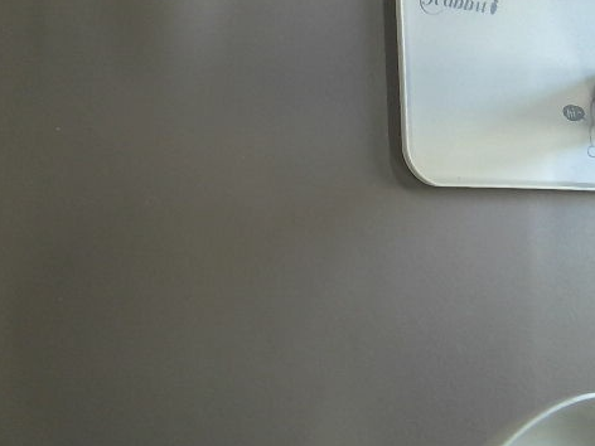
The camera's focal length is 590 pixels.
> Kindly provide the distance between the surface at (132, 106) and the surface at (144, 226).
0.085 metres
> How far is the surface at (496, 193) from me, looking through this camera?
0.529 metres
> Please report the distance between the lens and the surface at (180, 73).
0.432 metres
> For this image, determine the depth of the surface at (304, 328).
0.445 metres
